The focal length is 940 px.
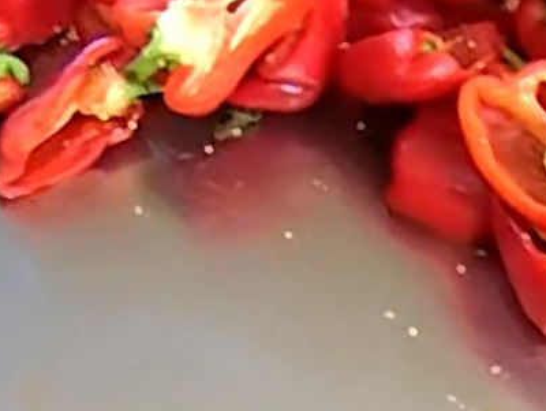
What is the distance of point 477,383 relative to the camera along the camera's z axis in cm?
44.7

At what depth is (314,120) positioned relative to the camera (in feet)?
1.922

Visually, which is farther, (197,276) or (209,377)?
(197,276)

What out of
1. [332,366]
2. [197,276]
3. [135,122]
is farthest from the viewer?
[135,122]

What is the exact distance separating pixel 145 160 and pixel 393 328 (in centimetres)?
18.7

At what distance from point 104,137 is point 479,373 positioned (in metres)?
0.259

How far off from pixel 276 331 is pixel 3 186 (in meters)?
0.185

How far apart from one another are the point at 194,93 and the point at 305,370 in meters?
0.168

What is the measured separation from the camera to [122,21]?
0.551 meters

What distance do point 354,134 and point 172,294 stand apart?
0.157 m

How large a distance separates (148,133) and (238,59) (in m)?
0.081

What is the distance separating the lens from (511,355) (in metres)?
0.457

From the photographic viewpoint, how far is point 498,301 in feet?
1.549

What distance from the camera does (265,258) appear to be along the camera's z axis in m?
0.517

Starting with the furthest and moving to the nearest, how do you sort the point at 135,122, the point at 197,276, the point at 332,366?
1. the point at 135,122
2. the point at 197,276
3. the point at 332,366

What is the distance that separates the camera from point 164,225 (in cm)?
54.6

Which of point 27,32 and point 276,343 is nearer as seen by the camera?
point 276,343

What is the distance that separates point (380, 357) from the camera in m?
0.463

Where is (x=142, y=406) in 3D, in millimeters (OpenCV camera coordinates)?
(-63, 97, 459)

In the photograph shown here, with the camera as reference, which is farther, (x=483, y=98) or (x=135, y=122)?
(x=135, y=122)

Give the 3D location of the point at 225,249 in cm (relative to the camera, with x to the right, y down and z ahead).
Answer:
(-2.6, 2.4, 52.8)

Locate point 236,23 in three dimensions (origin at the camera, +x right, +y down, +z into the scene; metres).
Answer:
(-0.021, -0.104, 0.536)

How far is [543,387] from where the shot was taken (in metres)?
0.446
